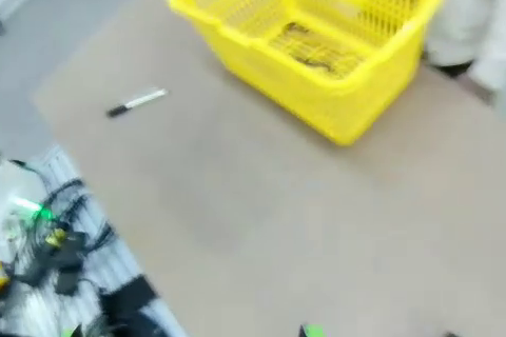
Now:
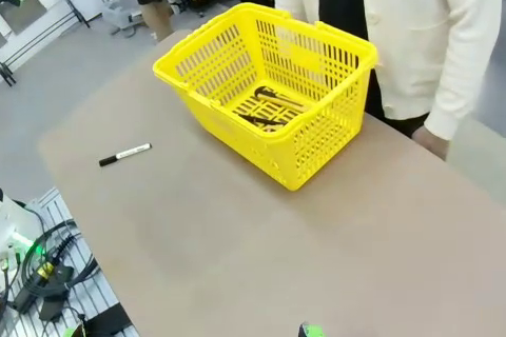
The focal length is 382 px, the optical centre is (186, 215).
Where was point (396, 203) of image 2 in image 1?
[458, 163]
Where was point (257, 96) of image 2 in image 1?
[286, 33]
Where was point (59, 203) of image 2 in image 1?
[62, 160]
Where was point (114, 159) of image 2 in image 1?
[124, 109]
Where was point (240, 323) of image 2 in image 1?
[291, 303]
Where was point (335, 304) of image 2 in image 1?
[397, 280]
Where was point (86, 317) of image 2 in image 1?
[107, 290]
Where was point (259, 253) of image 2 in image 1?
[308, 219]
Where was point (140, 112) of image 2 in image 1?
[151, 53]
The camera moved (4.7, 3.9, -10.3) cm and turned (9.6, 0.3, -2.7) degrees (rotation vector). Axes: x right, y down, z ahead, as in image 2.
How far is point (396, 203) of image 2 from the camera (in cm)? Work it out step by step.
In image 1: (458, 163)
Lens distortion: too large to triangulate
Depth by eye ≈ 56.3 cm
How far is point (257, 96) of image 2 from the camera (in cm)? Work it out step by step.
In image 1: (286, 33)
Lens distortion: too large to triangulate
Depth by eye ≈ 80.9 cm
